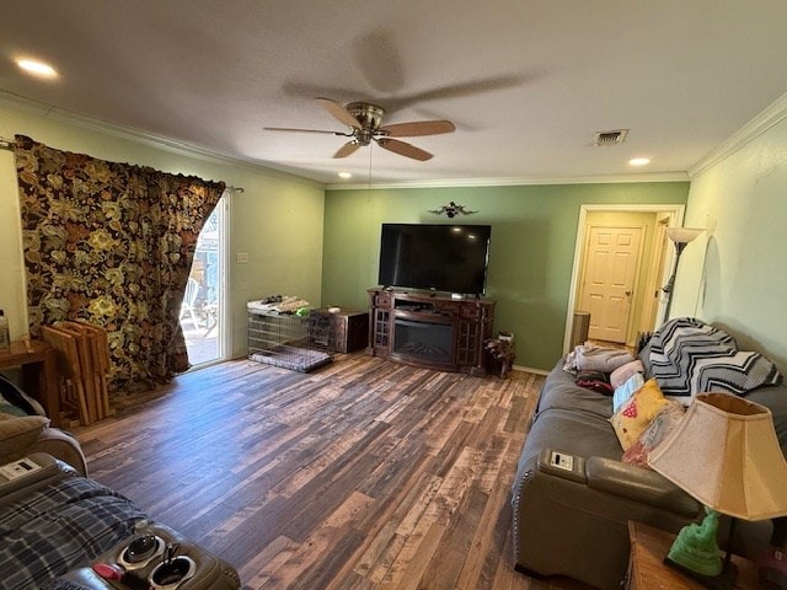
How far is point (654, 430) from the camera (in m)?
1.731
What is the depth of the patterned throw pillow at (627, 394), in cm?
237.3
